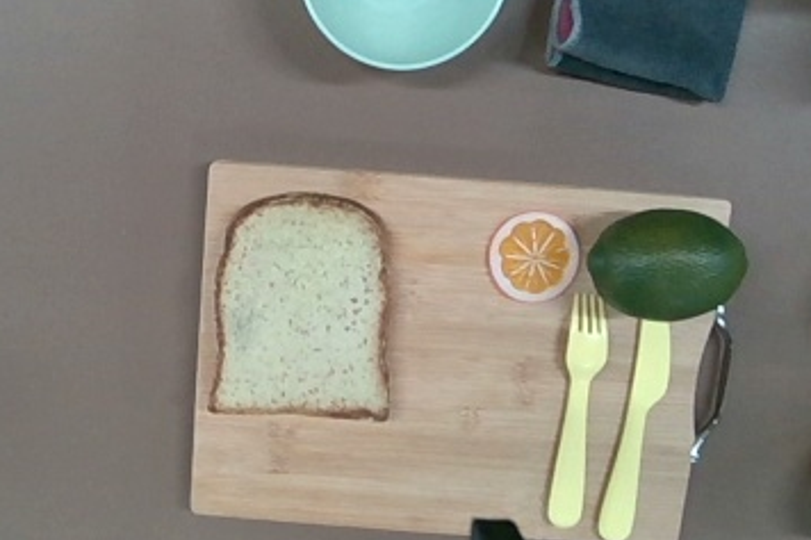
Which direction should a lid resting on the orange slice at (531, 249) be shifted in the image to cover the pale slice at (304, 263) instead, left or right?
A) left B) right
A
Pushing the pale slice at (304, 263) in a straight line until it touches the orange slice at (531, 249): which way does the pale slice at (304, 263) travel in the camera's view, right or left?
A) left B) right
B
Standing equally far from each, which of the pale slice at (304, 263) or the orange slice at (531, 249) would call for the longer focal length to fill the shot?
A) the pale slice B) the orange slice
B
